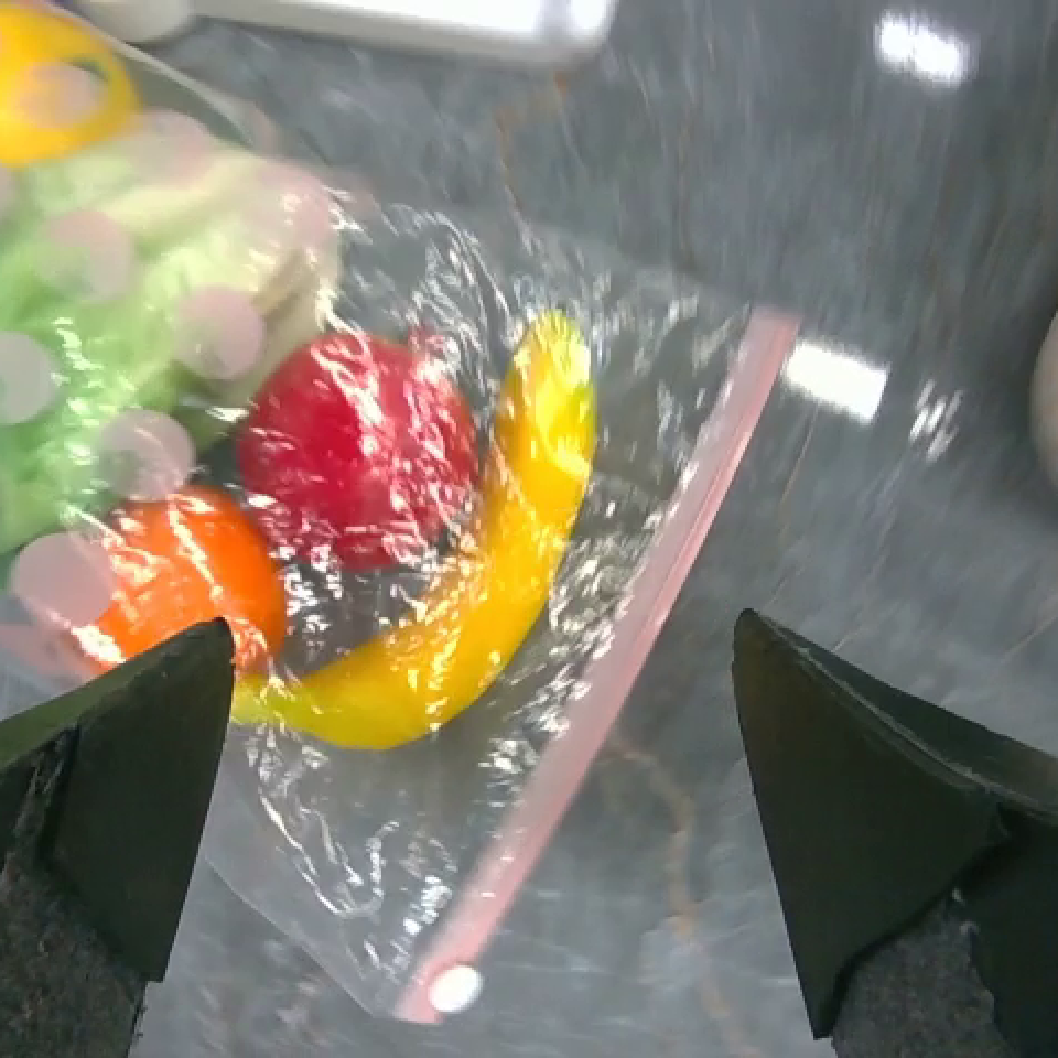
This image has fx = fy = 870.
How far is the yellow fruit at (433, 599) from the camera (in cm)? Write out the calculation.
Actual size ≈ 13.5 cm
Edges: (321, 736), (594, 404)
Apparent size = sqrt((594 - 321)^2 + (736 - 404)^2) = 430 px
Depth = focal length * actual size / apparent size = 870 * 13.5 / 430 = 27.3 cm
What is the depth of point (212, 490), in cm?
24.1
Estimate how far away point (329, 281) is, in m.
0.267
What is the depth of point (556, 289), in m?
0.312
